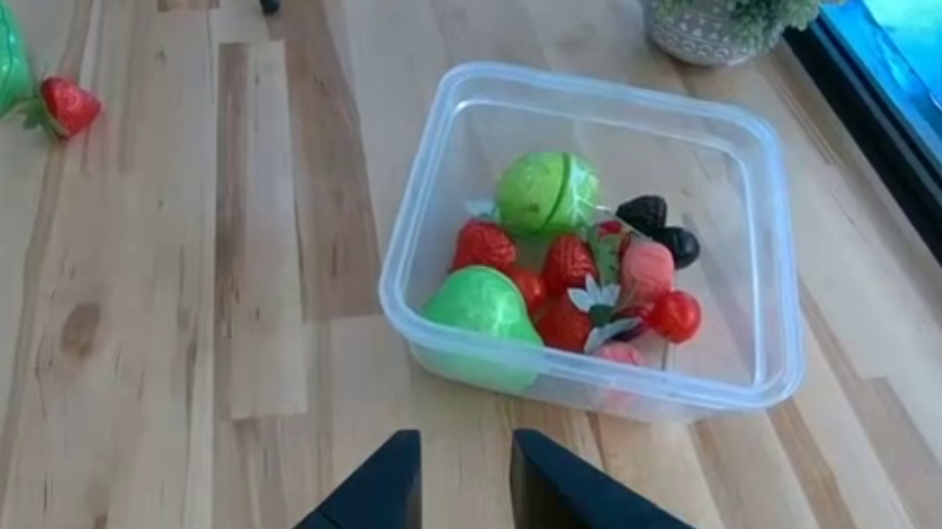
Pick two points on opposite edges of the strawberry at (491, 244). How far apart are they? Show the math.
Physical size: about 2.9 cm
Edge pixels: (459, 243), (515, 246)
Size in the image = sqrt((515 - 459)^2 + (246 - 243)^2) = 56 px
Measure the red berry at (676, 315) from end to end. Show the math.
Physical size: about 2.4 cm
Edge pixels: (656, 301), (697, 330)
Size in the image = sqrt((697 - 656)^2 + (330 - 301)^2) = 50 px
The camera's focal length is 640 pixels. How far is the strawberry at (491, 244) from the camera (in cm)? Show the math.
Distance = focal length * physical size / size in the image = 640 * 2.9 / 56 = 33.1 cm
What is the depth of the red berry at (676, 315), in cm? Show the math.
Distance = focal length * physical size / size in the image = 640 * 2.4 / 50 = 30.7 cm
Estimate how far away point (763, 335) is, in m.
0.291
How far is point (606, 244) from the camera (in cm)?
32.0
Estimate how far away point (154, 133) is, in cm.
36.7
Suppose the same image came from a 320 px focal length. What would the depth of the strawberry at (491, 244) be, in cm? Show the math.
Distance = focal length * physical size / size in the image = 320 * 2.9 / 56 = 16.6 cm
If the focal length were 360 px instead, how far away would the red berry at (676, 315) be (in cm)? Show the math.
Distance = focal length * physical size / size in the image = 360 * 2.4 / 50 = 17.3 cm
